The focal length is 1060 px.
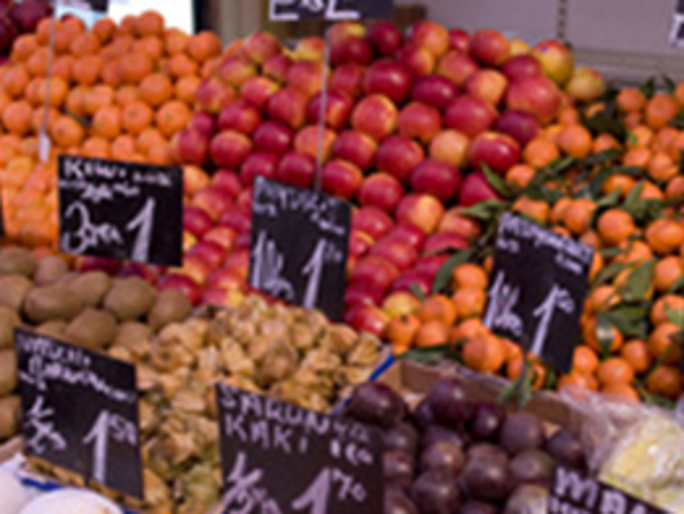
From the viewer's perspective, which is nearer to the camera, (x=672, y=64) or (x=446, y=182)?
(x=446, y=182)

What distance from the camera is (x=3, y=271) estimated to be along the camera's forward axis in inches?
99.9

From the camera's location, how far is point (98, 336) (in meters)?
2.32

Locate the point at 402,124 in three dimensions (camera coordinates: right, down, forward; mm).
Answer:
(173, -374, 3055)

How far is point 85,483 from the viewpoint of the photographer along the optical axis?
6.57 ft

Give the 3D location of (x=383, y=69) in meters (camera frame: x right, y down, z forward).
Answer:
(0.12, -0.55, 3.15)

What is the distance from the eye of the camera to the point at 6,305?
2.40 m

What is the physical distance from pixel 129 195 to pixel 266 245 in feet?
1.17

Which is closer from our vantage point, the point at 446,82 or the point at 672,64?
the point at 446,82

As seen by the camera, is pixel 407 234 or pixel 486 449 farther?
pixel 407 234

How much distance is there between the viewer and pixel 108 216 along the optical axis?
8.40 feet

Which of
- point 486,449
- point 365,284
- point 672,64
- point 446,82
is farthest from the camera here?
point 672,64

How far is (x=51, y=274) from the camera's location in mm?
2550

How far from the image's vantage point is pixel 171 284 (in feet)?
8.45

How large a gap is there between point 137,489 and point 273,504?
334 millimetres

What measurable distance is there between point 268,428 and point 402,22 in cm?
487

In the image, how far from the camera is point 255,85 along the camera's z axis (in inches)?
127

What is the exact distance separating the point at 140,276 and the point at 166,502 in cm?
86

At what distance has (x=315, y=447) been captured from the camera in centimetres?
155

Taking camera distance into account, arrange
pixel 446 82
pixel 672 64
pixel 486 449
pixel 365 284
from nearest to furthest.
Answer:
pixel 486 449 < pixel 365 284 < pixel 446 82 < pixel 672 64

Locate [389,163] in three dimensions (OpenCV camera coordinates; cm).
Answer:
(13, -26, 299)

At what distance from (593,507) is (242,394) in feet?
1.85

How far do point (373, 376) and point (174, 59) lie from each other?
1.66 m
